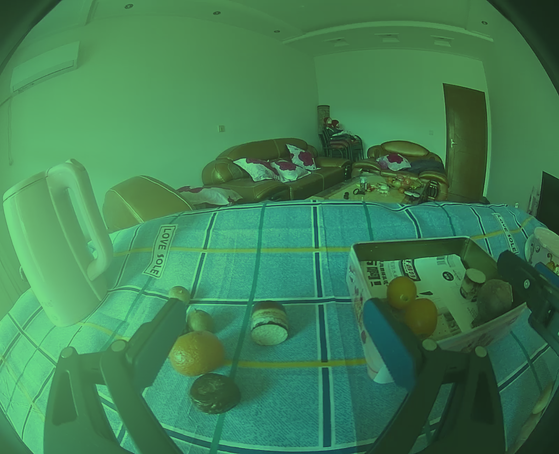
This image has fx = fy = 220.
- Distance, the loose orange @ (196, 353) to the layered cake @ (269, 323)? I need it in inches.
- Around 2.6 in.
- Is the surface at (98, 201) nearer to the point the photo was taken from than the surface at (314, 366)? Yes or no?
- No.
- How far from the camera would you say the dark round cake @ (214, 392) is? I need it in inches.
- Around 4.7 in.
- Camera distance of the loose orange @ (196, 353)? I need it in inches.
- Around 5.5 in.
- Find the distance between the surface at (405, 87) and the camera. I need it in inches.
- Around 102.9 in.
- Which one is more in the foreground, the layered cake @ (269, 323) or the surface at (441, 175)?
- The layered cake @ (269, 323).
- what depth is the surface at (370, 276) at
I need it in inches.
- Around 9.5 in.
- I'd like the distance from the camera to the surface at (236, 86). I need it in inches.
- Around 92.7 in.
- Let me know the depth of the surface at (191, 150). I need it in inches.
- Around 86.2 in.
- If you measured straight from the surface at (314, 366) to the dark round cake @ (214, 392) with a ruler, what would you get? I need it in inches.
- Around 3.3 in.
